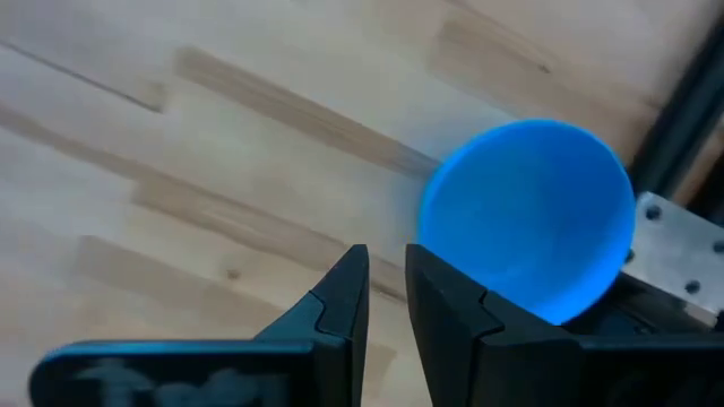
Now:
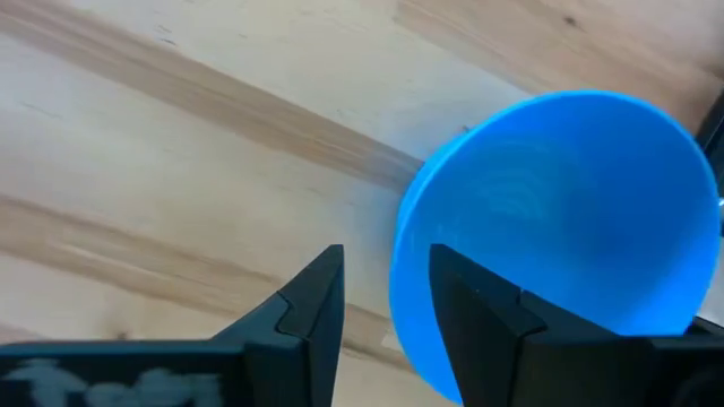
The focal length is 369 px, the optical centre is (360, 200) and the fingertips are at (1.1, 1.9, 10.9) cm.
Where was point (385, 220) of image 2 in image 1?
[412, 201]
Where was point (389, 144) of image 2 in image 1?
[413, 147]
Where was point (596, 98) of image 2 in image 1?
[555, 128]
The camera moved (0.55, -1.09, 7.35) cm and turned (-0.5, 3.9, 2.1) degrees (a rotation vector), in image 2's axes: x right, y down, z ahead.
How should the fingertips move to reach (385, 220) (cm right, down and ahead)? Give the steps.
In image 1: (412, 201)
Lens distortion: small
With the camera's turn undone = (412, 201) rotated by (0.5, -3.9, -2.1) degrees = (387, 196)
Disparity in y = 196 − 220 = -24 px
Pixels from centre = 196 − 200 = -4 px
Depth = (focal length × move down − pixels from centre × move ahead) / disparity = (369 × (-1.09) − (-4) × 7.35) / (-24) = (-402.21 − (-29.4)) / (-24) = -372.81 / (-24) = 15.5 cm
Right of the camera = (x − centre x) × depth / focal length = (385 − 360) × 15.5 / 369 = 1.1 cm
Down from the camera = (y − centre y) × depth / focal length = (220 − 200) × 15.5 / 369 = 0.8 cm
Offset = (right, down, depth) − fingertips = (1.1, 0.8, 15.5) − (1.1, 1.9, 10.9) = (0.0, -1.1, 4.6) cm
Between the fingers? no
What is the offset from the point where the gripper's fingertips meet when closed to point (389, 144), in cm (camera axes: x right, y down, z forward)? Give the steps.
In image 1: (413, 147)
Lens distortion: small
With the camera's turn undone = (413, 147) rotated by (0.5, -3.9, -2.1) degrees = (386, 143)
Disparity in x = 386 − 389 = -3 px, too small to triangulate
Estimated depth ≈ 15.2 cm
Right of the camera = (x − centre x) × depth / focal length = (389 − 360) × 15.2 / 369 = 1.2 cm
Down from the camera = (y − centre y) × depth / focal length = (144 − 200) × 15.2 / 369 = -2.3 cm
Offset = (right, down, depth) − fingertips = (1.2, -2.3, 15.2) − (1.1, 1.9, 10.9) = (0.1, -4.2, 4.3) cm
Between the fingers? no
